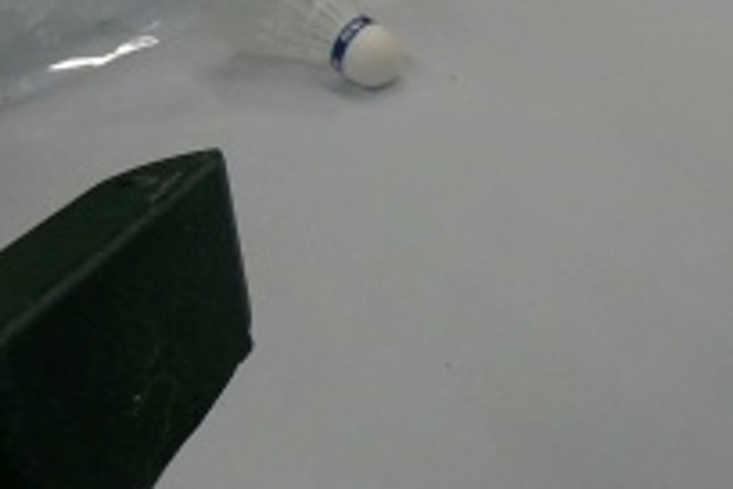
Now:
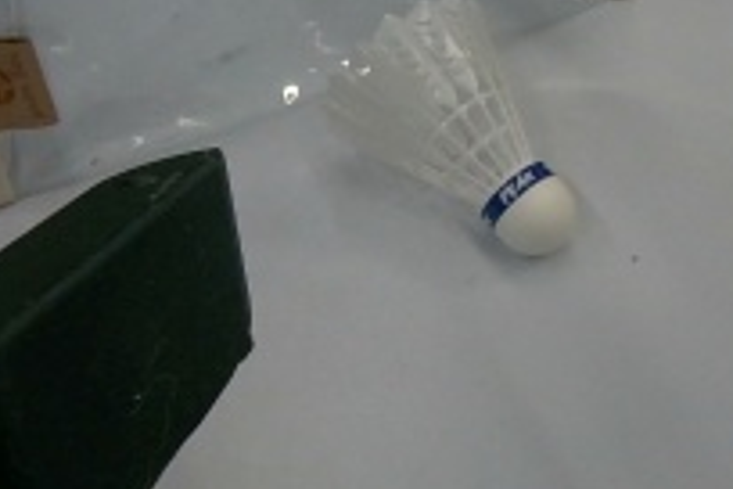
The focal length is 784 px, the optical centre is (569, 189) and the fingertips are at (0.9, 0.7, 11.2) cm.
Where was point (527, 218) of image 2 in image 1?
[365, 49]
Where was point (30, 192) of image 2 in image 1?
out of view
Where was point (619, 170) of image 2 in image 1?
[433, 37]
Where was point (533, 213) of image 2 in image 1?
[369, 45]
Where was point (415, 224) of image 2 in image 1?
[281, 88]
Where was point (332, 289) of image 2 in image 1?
[224, 132]
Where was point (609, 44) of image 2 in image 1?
out of view
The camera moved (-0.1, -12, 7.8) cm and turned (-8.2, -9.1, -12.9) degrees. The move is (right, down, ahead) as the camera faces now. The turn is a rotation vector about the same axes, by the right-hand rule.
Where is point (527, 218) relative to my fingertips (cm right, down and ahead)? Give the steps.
In image 1: (365, 49)
Lens distortion: small
With the camera's turn undone = (365, 49) rotated by (8.2, 9.1, 12.9) degrees = (537, -94)
Parallax in y = -94 − 218 = -312 px
Pixels from centre = -94 − 189 = -283 px
Depth = (focal length × move down − pixels from centre × move ahead) / parallax = (784 × (-12) − (-283) × 7.8) / (-312) = (-9408 − (-2207.4)) / (-312) = -7200.6 / (-312) = 23.1 cm
Right of the camera = (x − centre x) × depth / focal length = (527 − 569) × 23.1 / 784 = -1.2 cm
Down from the camera = (y − centre y) × depth / focal length = (218 − 189) × 23.1 / 784 = 0.9 cm
Offset = (right, down, depth) − fingertips = (-1.2, 0.9, 23.1) − (0.9, 0.7, 11.2) = (-2.1, 0.2, 11.9) cm
Between the fingers? no
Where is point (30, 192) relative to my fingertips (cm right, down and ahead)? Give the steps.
In image 1: out of view, so can't triangulate
Depth by eye ≈ 25.2 cm
Right of the camera ≈ -17.5 cm
Down from the camera ≈ 0.1 cm
Offset = (right, down, depth) − fingertips = (-17.5, 0.1, 25.2) − (0.9, 0.7, 11.2) = (-18.4, -0.6, 14.0) cm
Between the fingers? no
